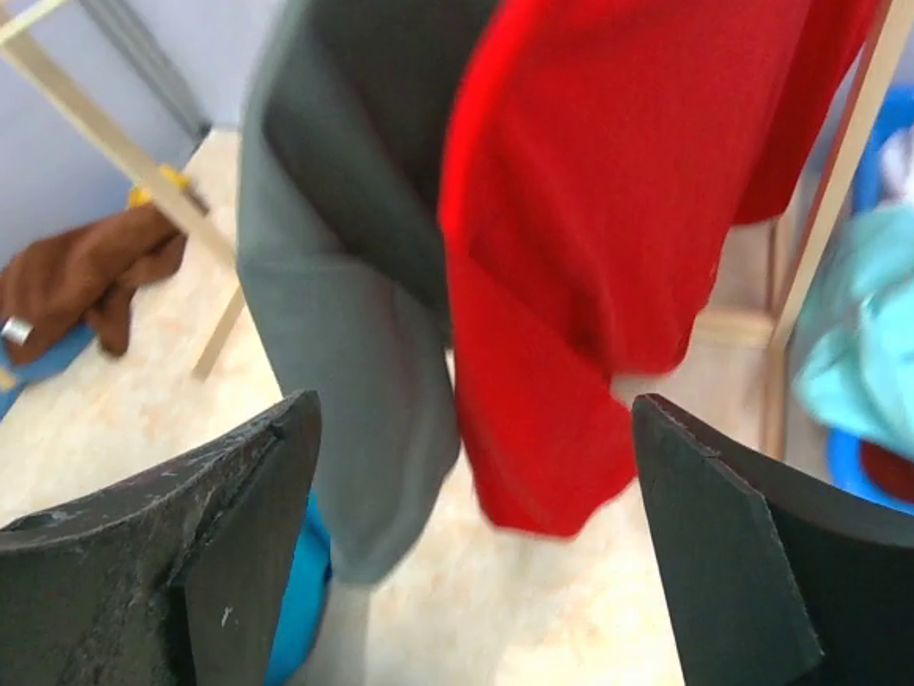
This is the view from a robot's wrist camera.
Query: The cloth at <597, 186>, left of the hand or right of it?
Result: Right
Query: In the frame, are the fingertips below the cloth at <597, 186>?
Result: Yes
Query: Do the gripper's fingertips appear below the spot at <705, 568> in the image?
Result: No
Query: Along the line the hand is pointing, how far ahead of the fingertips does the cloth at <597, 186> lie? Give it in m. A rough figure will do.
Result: About 0.09 m
